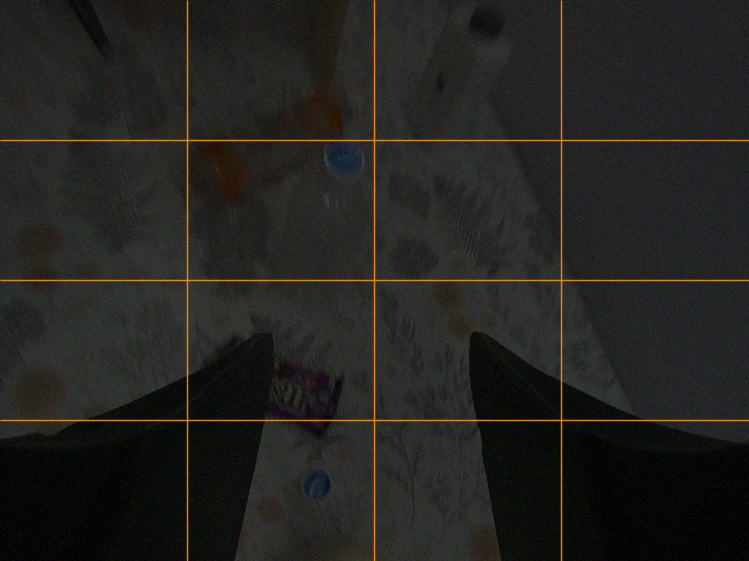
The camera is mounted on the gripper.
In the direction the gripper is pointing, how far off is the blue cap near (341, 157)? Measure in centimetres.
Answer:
18.4 centimetres
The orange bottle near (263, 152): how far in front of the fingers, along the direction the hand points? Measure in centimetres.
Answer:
34.5 centimetres
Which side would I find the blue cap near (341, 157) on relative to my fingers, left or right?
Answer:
left
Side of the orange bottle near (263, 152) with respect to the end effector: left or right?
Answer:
left
